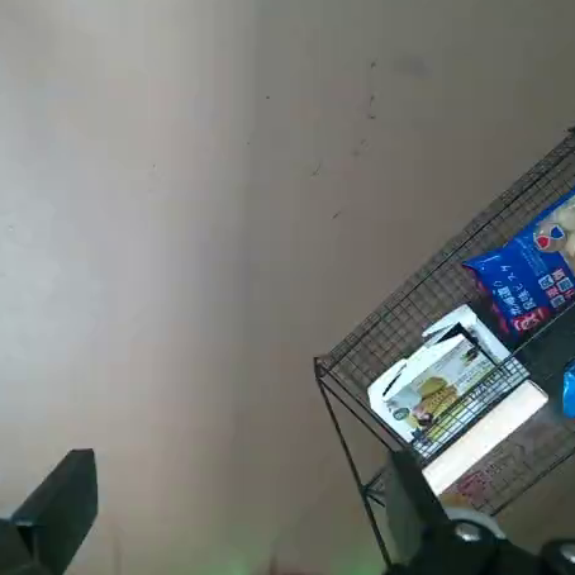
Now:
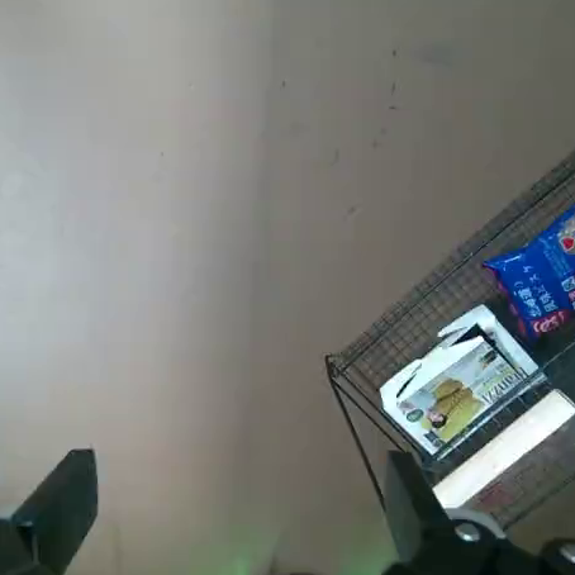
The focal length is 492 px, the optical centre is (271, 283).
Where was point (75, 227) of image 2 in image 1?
[71, 236]
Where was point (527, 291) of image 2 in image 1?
[506, 290]
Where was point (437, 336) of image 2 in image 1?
[422, 336]
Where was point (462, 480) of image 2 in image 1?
[440, 471]
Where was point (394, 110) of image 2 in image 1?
[373, 119]
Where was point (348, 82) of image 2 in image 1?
[329, 93]
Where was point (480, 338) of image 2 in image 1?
[461, 336]
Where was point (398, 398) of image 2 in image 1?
[384, 397]
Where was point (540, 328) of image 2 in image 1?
[521, 326]
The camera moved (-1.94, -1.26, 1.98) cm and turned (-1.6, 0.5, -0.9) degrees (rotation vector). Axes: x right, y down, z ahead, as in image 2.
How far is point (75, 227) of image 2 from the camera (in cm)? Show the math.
Match in image 1: (71, 236)
Lens distortion: small
Corrected for the turn = (71, 236) rotated by (1.6, -0.5, 0.9) degrees = (66, 219)
Shift in x = 66 - 75 = -9 px, too small to triangulate
Depth by eye ≈ 57.6 cm
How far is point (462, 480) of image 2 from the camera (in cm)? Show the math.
Match in image 1: (440, 471)
Lens distortion: small
Corrected for the turn = (440, 471) rotated by (1.6, -0.5, 0.9) degrees = (431, 457)
Shift in x = 431 - 462 = -31 px
Pixels from centre = 431 - 271 = 160 px
Depth = (focal length · move right - pixels from centre · move ahead) / shift = (492 · (-1.94) - 160 · 1.98) / (-31) = (-954.48 - 316.8) / (-31) = -1271.28 / (-31) = 41.0 cm
